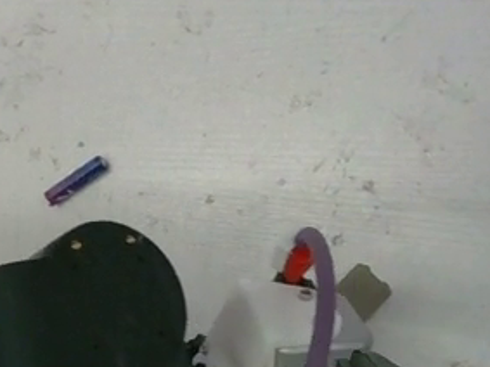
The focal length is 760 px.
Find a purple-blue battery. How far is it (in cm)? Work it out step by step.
Location: (97, 165)
Edge pixels: (49, 200), (107, 159)
Size in the image = √((107 − 49)² + (200 − 159)²) = 71 px
Physical size ≈ 4.6 cm
Distance = focal length × physical size / size in the image = 760 × 4.6 / 71 = 49.2 cm
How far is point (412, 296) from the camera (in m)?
0.397
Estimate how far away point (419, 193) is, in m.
0.400
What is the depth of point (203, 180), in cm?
44.4
